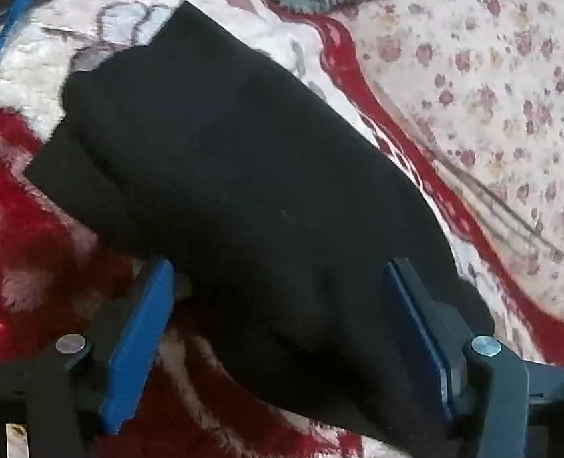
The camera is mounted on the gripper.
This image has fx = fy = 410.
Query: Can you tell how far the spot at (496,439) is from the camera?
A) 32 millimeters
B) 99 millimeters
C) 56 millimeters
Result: C) 56 millimeters
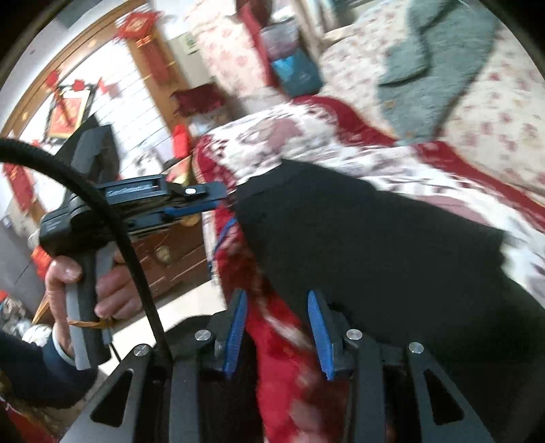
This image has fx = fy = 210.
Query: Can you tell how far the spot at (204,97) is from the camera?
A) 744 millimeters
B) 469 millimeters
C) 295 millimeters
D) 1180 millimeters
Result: D) 1180 millimeters
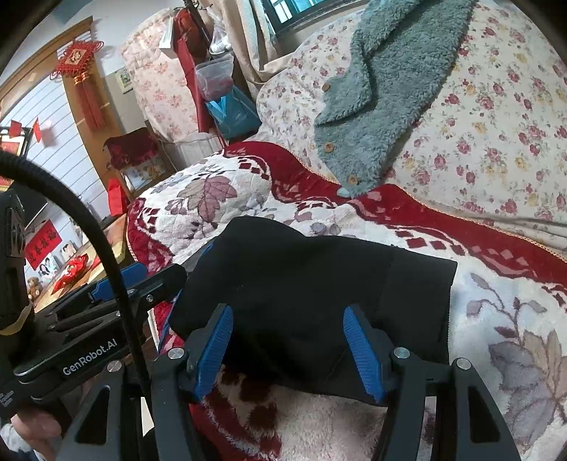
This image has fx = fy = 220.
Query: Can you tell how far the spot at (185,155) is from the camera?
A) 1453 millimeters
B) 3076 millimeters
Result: A) 1453 millimeters
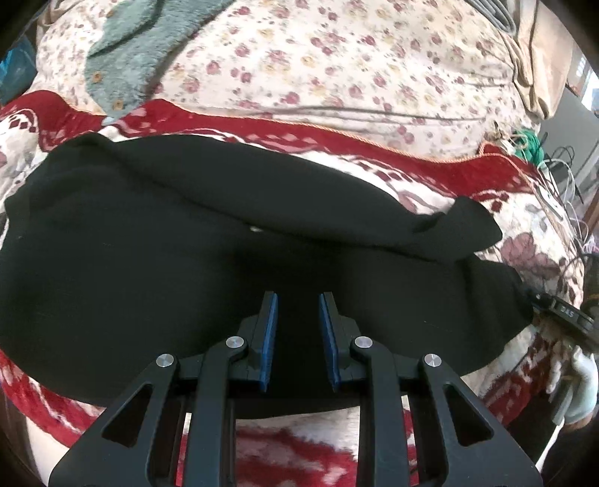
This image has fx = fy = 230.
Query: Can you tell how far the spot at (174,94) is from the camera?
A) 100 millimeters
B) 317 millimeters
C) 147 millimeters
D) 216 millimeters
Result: B) 317 millimeters
